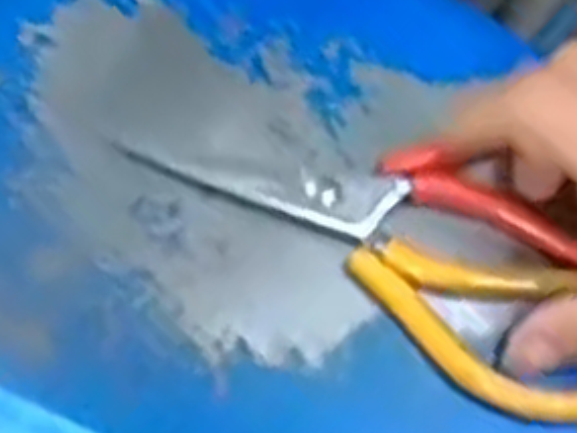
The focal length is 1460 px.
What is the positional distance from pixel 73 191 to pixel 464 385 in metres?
0.145

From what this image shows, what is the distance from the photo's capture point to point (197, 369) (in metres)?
0.481

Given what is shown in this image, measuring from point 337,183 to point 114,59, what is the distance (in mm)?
89

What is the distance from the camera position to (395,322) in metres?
0.483

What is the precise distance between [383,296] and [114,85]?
0.118 m

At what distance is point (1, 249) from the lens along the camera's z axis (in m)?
0.487

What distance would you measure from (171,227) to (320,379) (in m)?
0.072

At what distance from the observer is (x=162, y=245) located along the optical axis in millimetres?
491

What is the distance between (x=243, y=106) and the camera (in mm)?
506

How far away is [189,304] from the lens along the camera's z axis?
1.597 ft

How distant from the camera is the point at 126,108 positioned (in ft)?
1.649

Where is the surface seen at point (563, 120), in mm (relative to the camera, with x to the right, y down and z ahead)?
(82, -29, 442)

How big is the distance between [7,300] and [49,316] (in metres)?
0.015

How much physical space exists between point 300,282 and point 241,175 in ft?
0.137

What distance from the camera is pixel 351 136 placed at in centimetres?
50.3

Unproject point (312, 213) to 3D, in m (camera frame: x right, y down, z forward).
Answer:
(0.008, -0.001, 0.490)

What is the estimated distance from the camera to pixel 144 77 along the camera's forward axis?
1.662ft

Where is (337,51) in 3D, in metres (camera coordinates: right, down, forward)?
(0.017, -0.058, 0.517)
